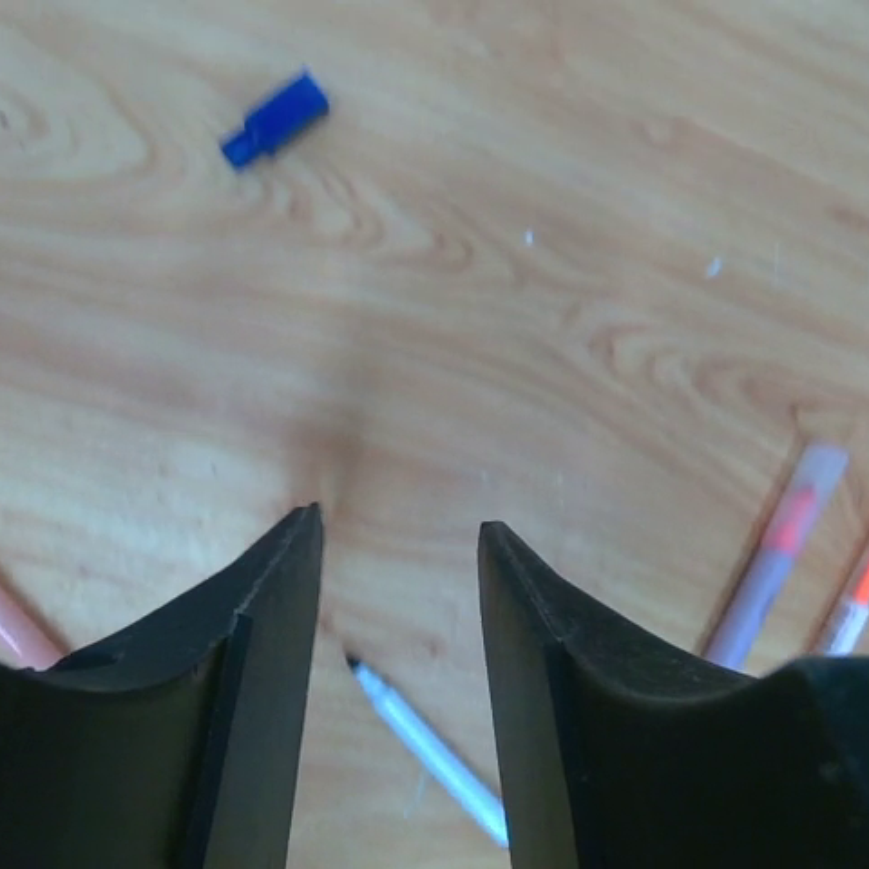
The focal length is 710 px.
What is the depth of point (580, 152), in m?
0.227
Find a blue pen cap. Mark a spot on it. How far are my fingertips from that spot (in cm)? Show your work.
Where the fingertips would meet: pixel (396, 529), depth ≈ 14.9 cm
Blue pen cap: pixel (283, 116), depth ≈ 20.3 cm
Ahead = object depth - fingertip depth = 20.3 - 14.9 = 5.4 cm
Right of the fingertips ≈ -3.3 cm
Down from the fingertips ≈ -11.2 cm
Total distance = √(ahead² + right² + down²) = √(5.4² + (-3.3)² + (-11.2)²) = 12.9 cm
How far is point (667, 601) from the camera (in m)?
0.242
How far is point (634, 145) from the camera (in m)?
0.229
